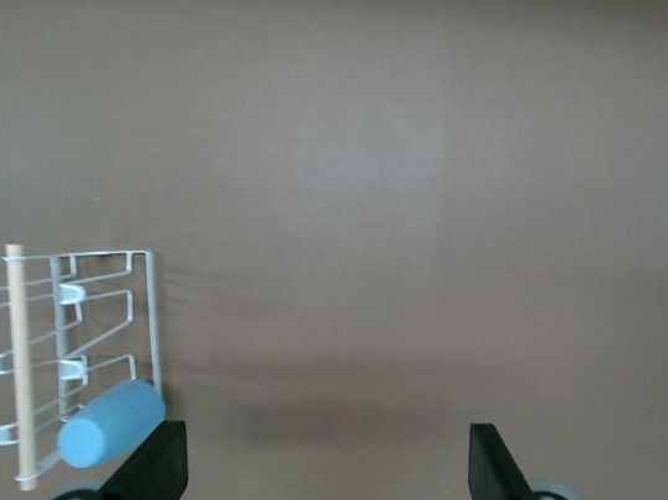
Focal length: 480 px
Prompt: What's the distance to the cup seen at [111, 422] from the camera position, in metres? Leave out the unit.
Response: 0.534

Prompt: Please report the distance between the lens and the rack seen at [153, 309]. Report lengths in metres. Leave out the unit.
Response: 0.662

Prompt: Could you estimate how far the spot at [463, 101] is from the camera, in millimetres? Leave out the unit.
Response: 628

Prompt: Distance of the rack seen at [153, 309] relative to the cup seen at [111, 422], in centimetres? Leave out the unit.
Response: 16.8

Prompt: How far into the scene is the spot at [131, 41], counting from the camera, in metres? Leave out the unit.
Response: 0.653

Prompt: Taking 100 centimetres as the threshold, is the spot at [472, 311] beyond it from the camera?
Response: No

